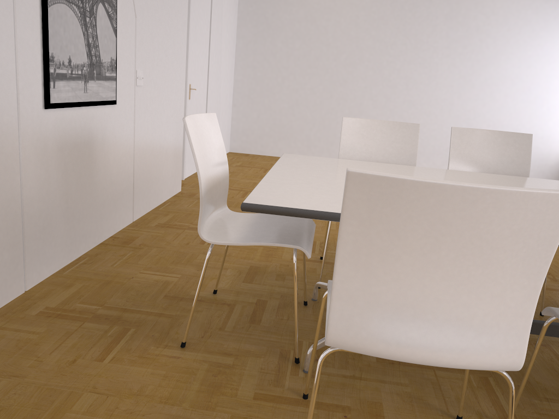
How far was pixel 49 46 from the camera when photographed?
7.62ft

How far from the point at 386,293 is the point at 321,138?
638 centimetres

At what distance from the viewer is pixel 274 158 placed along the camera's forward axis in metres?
7.33

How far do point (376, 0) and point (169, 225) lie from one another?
4958mm

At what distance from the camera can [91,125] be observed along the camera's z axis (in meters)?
2.85

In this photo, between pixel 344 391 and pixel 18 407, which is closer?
pixel 18 407

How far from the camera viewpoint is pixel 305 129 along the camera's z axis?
740 cm

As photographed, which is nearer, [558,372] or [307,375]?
[307,375]

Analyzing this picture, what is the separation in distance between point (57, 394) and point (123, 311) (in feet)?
2.06

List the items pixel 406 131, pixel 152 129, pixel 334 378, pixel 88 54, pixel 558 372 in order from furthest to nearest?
pixel 152 129 > pixel 406 131 > pixel 88 54 > pixel 558 372 > pixel 334 378

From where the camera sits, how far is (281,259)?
310cm

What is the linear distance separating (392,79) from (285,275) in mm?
5053

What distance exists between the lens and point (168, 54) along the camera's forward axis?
4.00 meters

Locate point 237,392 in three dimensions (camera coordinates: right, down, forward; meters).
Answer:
(-0.15, 0.70, 1.74)

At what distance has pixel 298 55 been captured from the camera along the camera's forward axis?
7170 mm

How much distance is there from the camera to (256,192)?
165 cm

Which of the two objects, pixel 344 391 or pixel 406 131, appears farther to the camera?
pixel 406 131

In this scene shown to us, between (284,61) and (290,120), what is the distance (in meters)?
0.87

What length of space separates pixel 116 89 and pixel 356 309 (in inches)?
98.0

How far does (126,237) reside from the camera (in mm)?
3270

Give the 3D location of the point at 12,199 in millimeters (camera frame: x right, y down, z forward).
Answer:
(-1211, 0, 2198)

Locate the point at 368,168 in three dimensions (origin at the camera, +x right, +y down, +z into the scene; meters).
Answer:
(0.44, -0.15, 2.38)

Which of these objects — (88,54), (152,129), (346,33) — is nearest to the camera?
(88,54)
